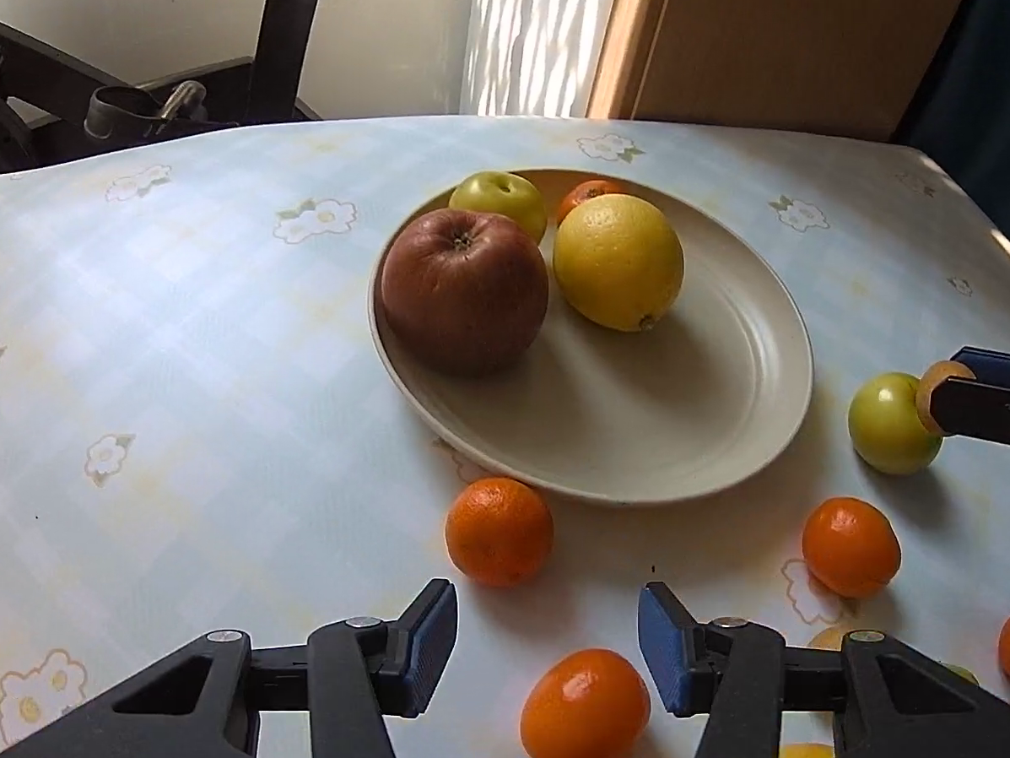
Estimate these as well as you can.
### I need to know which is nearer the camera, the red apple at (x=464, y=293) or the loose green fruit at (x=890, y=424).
the red apple

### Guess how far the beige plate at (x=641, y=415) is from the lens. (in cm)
about 26.3 centimeters

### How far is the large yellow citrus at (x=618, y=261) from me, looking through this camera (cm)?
about 24.3 centimeters

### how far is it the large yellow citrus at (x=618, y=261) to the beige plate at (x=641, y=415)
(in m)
about 0.065 meters

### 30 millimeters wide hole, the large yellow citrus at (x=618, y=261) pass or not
nope

